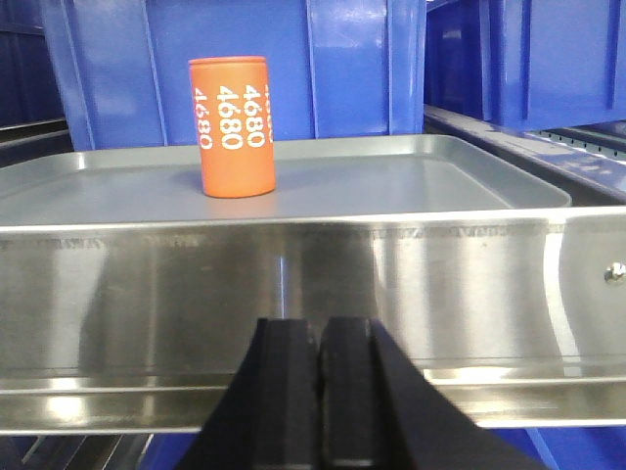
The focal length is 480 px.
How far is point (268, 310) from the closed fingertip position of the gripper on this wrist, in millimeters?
72

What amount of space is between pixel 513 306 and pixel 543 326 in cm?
1.5

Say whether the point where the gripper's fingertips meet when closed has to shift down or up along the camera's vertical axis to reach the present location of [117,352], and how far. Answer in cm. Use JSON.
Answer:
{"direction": "down", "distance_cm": 2.5}

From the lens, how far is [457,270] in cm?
18.7

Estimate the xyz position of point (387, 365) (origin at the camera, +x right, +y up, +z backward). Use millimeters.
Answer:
(15, -29, -96)

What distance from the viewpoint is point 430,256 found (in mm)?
186

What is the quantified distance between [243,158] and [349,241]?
129 mm

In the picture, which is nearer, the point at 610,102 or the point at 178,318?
the point at 178,318

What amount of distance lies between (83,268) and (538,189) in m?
0.213

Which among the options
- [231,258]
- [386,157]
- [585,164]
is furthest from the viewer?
[386,157]

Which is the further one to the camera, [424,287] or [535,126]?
[535,126]

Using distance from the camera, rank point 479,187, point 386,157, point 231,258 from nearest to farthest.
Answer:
point 231,258, point 479,187, point 386,157

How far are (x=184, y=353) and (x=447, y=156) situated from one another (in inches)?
10.92

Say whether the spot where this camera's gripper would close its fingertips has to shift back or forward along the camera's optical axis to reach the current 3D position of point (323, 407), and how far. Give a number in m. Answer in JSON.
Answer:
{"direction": "back", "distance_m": 0.036}

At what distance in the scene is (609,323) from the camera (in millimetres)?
191

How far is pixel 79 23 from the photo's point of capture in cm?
42.2

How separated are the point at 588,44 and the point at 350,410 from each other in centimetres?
60.1

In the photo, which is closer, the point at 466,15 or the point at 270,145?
the point at 270,145

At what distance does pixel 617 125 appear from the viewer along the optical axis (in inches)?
24.03

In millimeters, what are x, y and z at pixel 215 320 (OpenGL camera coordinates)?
(-38, -40, -193)

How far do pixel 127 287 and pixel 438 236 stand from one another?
12.3 cm

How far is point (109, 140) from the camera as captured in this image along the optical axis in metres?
0.456

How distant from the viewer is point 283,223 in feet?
0.604

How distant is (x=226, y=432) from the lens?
80 mm

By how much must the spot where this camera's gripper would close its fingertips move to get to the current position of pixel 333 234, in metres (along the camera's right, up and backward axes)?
(0.008, 0.024, -0.063)

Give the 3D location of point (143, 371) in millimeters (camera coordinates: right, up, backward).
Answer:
(-70, -63, -200)

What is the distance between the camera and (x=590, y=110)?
575mm
